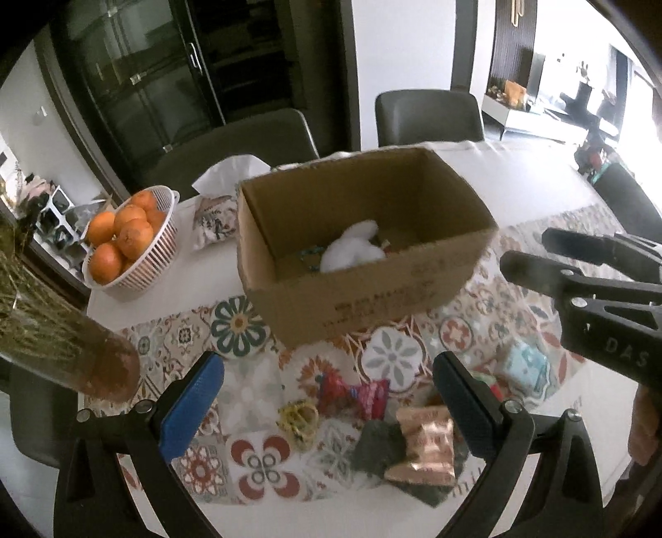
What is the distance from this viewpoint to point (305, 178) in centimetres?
27.2

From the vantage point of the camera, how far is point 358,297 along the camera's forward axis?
229 millimetres

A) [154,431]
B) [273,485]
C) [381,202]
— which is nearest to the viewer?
[154,431]

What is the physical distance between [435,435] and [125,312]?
20.55 inches

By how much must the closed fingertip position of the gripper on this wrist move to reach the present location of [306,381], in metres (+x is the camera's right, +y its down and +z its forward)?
(-0.026, 0.086, 0.161)

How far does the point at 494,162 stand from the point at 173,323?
30.29 inches

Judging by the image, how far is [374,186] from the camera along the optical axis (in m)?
0.303

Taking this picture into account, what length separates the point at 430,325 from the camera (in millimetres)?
311

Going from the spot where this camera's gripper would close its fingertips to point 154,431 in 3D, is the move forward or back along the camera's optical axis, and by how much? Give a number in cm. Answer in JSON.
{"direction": "back", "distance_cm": 7.5}

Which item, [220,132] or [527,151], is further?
[527,151]

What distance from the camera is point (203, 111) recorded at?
3.326 feet

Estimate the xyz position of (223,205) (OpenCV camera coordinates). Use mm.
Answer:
(-173, -127, 383)

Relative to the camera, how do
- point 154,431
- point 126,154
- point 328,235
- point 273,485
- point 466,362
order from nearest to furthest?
1. point 154,431
2. point 273,485
3. point 466,362
4. point 328,235
5. point 126,154

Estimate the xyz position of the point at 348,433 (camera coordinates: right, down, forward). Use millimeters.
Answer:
(24, 174, 255)

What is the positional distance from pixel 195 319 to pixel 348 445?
0.277 meters

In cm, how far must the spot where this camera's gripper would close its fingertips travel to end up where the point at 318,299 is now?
8.5

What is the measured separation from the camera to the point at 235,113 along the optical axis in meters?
1.159

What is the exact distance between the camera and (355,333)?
1.037 feet

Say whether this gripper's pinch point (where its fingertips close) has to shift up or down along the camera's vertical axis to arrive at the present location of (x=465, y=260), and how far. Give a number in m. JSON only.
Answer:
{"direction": "up", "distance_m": 0.055}

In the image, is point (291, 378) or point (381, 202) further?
point (381, 202)

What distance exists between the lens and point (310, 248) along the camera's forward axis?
0.371 m

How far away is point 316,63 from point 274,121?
1.041 m

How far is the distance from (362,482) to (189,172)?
0.648m

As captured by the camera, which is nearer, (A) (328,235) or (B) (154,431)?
(B) (154,431)

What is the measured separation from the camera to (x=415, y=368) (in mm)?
285

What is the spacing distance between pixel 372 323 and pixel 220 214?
29.1cm

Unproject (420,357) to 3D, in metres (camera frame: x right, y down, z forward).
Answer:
(0.114, 0.094, 0.292)
